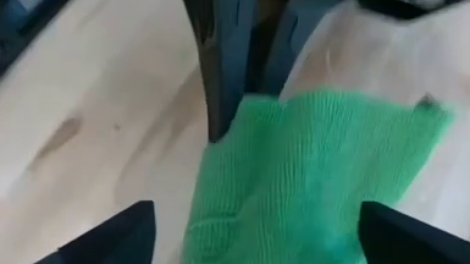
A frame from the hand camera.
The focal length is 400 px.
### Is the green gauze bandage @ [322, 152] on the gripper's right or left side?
right

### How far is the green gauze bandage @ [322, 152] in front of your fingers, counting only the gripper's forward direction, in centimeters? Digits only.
1.3

